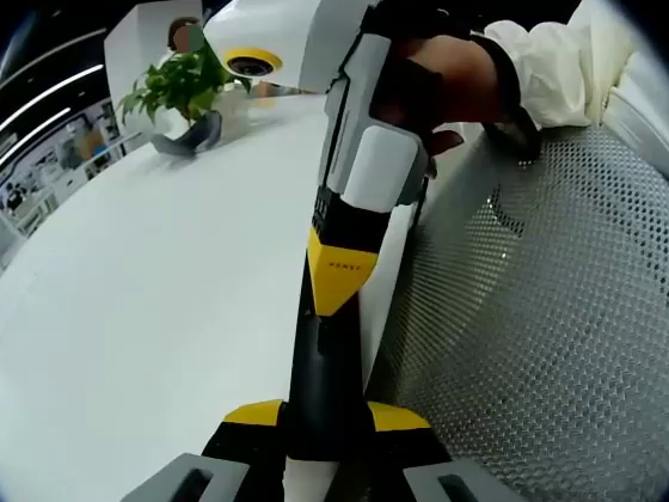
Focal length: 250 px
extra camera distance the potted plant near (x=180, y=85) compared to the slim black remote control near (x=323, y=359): 30cm
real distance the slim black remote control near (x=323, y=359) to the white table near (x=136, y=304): 18cm
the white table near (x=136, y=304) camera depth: 17cm
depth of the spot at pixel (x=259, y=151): 43cm
